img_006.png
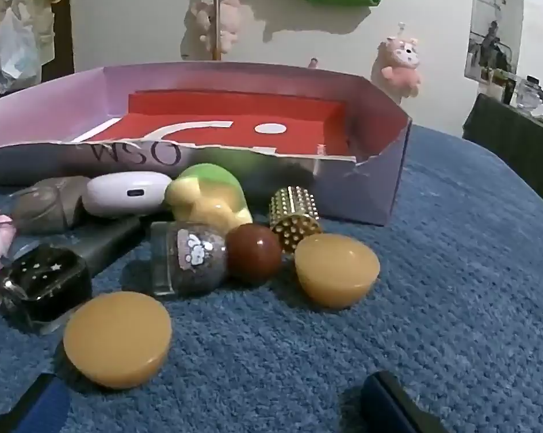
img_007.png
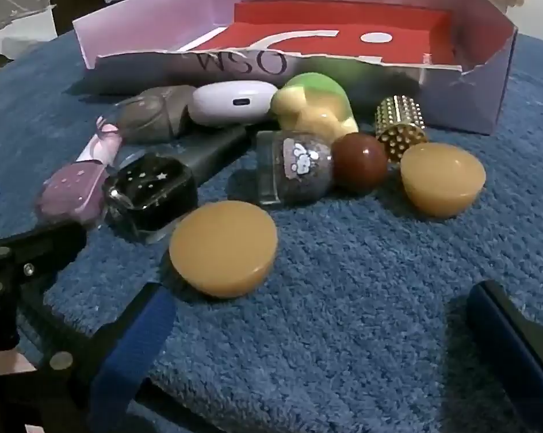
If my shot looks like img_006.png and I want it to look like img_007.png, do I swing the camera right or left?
left
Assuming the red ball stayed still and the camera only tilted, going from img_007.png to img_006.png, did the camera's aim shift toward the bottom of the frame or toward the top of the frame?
toward the top of the frame
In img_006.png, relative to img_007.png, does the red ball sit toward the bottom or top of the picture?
bottom
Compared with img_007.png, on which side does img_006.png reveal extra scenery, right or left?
right
